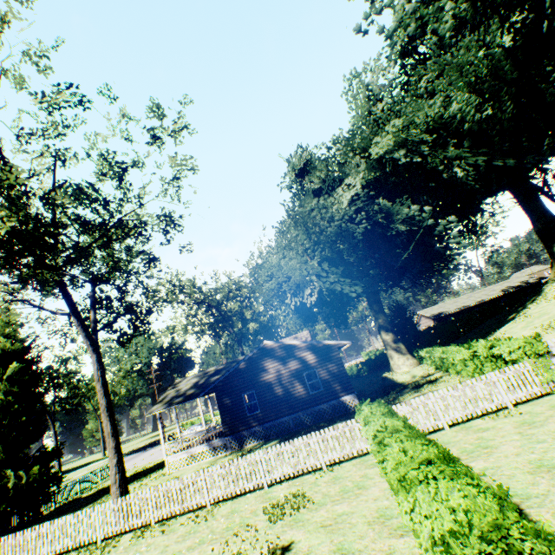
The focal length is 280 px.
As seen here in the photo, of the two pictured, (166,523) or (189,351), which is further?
(189,351)

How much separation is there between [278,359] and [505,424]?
14450 mm

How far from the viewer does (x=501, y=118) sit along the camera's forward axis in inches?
829

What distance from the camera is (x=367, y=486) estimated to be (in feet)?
28.2

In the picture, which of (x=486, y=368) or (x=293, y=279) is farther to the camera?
(x=293, y=279)

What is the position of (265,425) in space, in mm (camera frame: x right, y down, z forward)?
(-861, 10873, 20406)

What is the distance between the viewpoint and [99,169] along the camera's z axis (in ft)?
50.0

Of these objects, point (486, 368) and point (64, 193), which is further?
point (486, 368)

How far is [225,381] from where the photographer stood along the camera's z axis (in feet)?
71.7

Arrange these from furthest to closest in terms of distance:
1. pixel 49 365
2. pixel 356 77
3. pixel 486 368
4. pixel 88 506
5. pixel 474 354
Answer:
1. pixel 49 365
2. pixel 356 77
3. pixel 88 506
4. pixel 474 354
5. pixel 486 368

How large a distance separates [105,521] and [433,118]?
116ft

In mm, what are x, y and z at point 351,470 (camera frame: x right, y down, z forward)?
(2712, 7056, 10148)

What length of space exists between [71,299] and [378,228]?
20883 millimetres

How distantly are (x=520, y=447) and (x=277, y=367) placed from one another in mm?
15471

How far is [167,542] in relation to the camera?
9.59 metres

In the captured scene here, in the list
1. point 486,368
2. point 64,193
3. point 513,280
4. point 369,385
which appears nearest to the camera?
point 64,193

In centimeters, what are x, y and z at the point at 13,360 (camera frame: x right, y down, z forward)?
(-2092, 656, 2198)

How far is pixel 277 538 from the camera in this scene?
24.6 ft

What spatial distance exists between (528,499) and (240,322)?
3696cm

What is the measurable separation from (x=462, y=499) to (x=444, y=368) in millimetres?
19950

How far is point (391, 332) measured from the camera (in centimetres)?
2895

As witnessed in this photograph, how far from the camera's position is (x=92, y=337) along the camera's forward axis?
15547 mm

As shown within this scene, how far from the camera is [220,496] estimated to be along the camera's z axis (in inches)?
448
